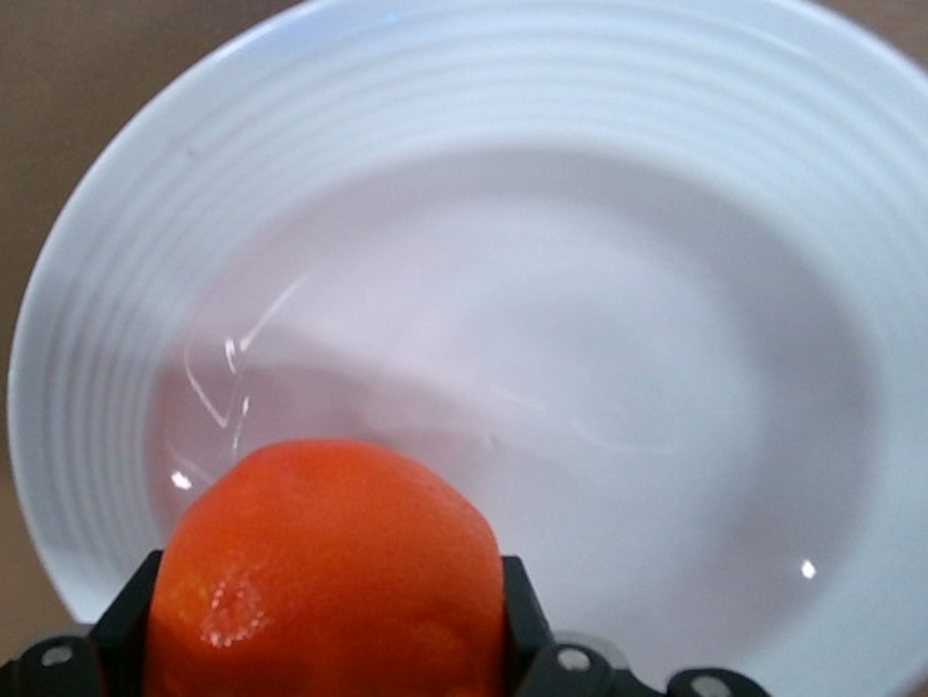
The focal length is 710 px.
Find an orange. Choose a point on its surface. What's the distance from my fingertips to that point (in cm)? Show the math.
Where the fingertips would meet: pixel (335, 609), depth ~ 16.4 cm
Orange: pixel (327, 617), depth ~ 11.5 cm
Ahead = object depth - fingertip depth = 11.5 - 16.4 = -4.9 cm
Right of the fingertips ~ 0.2 cm
Down from the fingertips ~ -1.7 cm
Total distance = sqrt(ahead**2 + right**2 + down**2) = sqrt((-4.9)**2 + 0.2**2 + (-1.7)**2) = 5.2 cm
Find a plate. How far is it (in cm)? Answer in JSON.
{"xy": [586, 228], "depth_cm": 14.9}
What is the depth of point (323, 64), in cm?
13.7
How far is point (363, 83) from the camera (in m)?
0.138
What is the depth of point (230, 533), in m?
0.125
